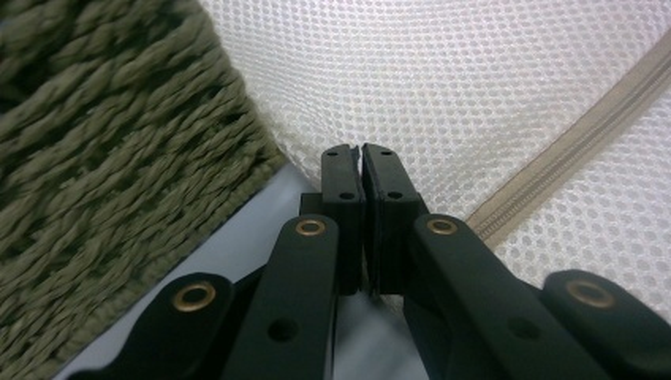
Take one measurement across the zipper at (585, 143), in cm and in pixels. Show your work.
True size ≈ 1.1 cm
Opposite edges: (571, 129), (595, 154)
Apparent size = √((595 - 571)² + (154 - 129)²) = 35 px
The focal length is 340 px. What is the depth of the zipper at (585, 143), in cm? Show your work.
Depth = focal length · true size / apparent size = 340 · 1.1 / 35 = 10.7 cm
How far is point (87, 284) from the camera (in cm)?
9.0
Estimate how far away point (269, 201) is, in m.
0.119
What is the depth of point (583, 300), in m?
0.055
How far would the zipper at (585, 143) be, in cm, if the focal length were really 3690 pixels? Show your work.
Depth = focal length · true size / apparent size = 3690 · 1.1 / 35 = 116.0 cm
